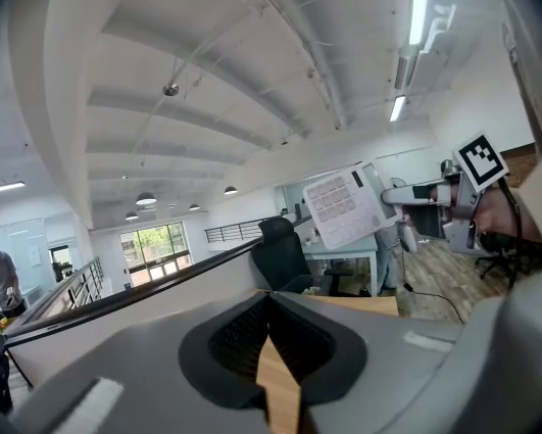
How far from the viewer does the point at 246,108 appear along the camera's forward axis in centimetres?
334.8

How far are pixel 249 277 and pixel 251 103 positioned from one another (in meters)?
3.808

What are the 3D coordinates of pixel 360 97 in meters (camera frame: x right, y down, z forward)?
(2.250, -3.011, 2.998)

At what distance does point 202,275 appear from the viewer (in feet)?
2.356

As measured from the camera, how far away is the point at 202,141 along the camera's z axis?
13.995 ft

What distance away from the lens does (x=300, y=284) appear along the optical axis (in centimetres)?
109.8

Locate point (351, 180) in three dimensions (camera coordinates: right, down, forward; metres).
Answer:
(0.147, -0.068, 0.261)

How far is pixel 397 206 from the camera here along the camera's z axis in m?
0.221

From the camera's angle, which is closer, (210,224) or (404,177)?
(404,177)

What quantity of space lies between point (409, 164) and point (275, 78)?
15.423ft

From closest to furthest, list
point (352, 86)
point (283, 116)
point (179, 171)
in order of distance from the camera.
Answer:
point (352, 86) → point (283, 116) → point (179, 171)

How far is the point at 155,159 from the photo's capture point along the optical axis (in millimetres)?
3926

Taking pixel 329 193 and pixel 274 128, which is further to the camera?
pixel 274 128

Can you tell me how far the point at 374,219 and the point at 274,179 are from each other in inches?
236.55

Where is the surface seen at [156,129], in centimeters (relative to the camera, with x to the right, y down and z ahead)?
(-273.6, -212.9, 291.9)

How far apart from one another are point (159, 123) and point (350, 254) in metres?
4.354

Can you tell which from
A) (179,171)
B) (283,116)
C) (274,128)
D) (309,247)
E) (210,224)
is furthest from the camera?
(210,224)

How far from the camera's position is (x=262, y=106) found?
300.5 centimetres

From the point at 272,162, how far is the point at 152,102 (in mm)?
4505

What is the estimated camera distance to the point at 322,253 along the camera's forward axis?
1.378 metres

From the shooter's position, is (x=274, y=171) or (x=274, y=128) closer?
(x=274, y=128)

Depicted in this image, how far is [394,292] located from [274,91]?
13.883 feet

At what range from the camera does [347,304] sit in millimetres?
579
